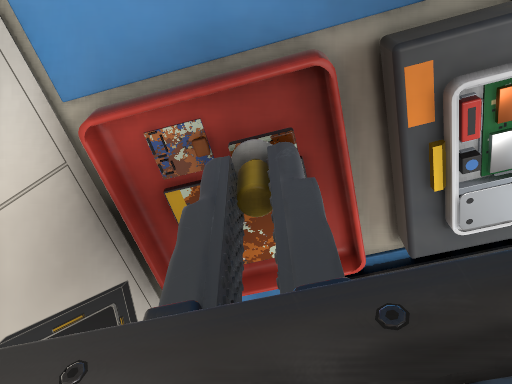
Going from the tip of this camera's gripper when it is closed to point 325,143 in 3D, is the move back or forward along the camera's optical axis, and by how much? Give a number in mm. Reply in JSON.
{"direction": "forward", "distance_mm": 39}

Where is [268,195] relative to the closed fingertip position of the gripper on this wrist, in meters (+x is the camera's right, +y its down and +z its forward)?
(0.005, 0.009, -0.017)

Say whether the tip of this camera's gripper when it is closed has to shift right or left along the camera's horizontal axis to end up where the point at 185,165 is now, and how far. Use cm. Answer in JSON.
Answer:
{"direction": "left", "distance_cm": 3.4}

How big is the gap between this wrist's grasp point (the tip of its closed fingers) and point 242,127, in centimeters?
4.1

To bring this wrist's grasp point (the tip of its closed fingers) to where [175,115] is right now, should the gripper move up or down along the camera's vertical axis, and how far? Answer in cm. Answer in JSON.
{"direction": "up", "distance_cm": 2.8}

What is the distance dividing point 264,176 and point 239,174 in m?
0.01

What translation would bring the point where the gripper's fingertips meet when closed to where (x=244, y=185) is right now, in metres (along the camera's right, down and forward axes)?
(-0.004, 0.005, -0.017)

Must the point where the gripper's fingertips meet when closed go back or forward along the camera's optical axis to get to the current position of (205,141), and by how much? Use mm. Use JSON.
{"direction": "forward", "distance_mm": 33}

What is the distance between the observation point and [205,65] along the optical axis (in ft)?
0.57

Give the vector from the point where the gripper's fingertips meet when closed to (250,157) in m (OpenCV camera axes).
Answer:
(-0.002, -0.006, 0.003)

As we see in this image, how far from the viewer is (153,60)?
170 millimetres

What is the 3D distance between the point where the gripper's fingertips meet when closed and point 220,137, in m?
0.04

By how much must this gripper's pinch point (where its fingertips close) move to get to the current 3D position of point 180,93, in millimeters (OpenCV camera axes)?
(-31, -33, 11)

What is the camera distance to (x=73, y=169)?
18.9 cm

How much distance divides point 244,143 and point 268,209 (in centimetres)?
3.2

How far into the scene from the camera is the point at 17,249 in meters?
0.17

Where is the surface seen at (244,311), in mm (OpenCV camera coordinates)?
(-2, 20, 65)

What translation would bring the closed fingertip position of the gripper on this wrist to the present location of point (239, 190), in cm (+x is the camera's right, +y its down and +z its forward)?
(-0.5, 0.7, -1.6)

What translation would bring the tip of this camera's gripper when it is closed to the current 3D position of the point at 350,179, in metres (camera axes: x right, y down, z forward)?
(0.044, 0.002, 0.031)
